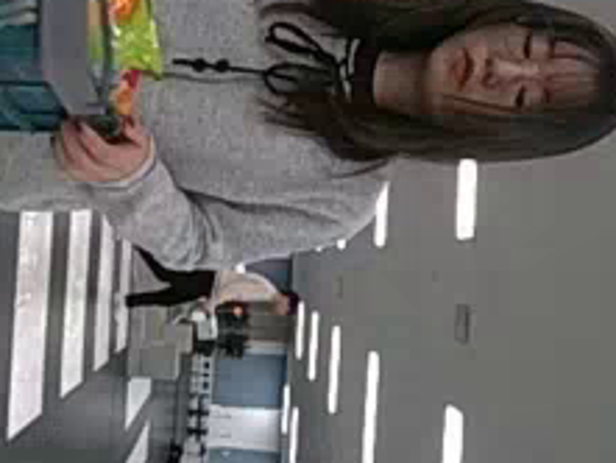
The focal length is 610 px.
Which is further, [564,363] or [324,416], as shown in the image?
[324,416]

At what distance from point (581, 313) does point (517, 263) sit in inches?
27.35

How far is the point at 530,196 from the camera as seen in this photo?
3511 mm

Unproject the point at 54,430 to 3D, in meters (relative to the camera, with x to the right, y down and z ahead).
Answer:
(-1.661, 1.314, 3.729)

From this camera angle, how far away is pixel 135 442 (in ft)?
23.877

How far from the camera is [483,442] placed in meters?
3.849

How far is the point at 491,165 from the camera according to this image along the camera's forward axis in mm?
4056

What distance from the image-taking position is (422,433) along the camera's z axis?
4957 millimetres

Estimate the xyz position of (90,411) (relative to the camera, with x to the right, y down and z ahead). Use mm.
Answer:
(-1807, 1502, 4784)

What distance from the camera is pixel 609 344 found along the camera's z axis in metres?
2.734

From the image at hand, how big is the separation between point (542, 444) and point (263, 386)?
12.926 m

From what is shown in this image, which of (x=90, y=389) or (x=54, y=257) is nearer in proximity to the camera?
(x=54, y=257)

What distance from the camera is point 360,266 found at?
7.642 m

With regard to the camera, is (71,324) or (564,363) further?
(71,324)

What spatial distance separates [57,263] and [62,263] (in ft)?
0.458

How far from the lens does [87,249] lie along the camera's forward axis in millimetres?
4353

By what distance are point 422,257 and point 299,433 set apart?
25.425 ft
